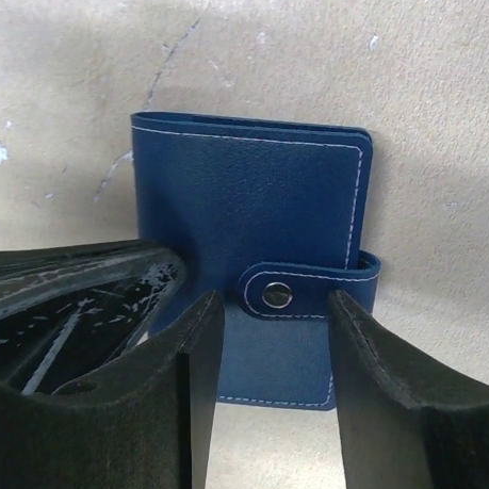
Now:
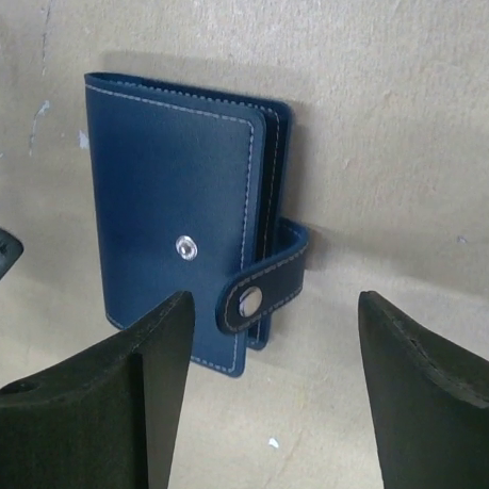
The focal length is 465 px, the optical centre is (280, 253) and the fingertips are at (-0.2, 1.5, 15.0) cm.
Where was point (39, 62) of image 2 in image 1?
[142, 102]
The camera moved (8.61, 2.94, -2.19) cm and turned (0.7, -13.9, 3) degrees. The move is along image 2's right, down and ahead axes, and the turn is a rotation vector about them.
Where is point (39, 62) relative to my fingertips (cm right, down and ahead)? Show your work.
Match in image 1: (142, 102)
Lens distortion: small
With the camera's turn undone = (142, 102) rotated by (-0.7, 13.9, -3) degrees = (252, 119)
Parallax in x = 252 − 39 = 213 px
Pixels from centre = 252 − 280 = -28 px
Depth = (focal length × move right − pixels from centre × move ahead) / parallax = (465 × 8.61 − (-28) × (-2.19)) / 213 = (4003.65 − 61.32) / 213 = 3942.33 / 213 = 18.5 cm
Right of the camera ≈ -9.7 cm
Down from the camera ≈ -7.7 cm
Offset = (right, down, depth) − fingertips = (-9.7, -7.7, 18.5) − (-0.2, 1.5, 15.0) = (-9.5, -9.2, 3.5) cm
Would closing now pinch that exact spot? no
